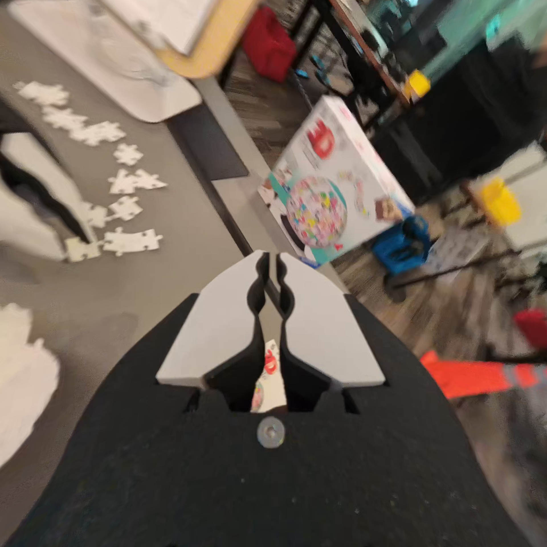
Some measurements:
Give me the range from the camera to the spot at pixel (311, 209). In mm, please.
Roughly 384 millimeters.

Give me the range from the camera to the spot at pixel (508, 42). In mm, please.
Roughly 931 millimeters.

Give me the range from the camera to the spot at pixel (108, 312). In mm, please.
Roughly 250 millimeters.

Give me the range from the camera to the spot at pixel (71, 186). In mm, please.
Roughly 203 millimeters.

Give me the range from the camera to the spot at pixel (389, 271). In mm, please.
Roughly 1890 millimeters.

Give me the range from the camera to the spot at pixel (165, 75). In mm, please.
Roughly 418 millimeters.

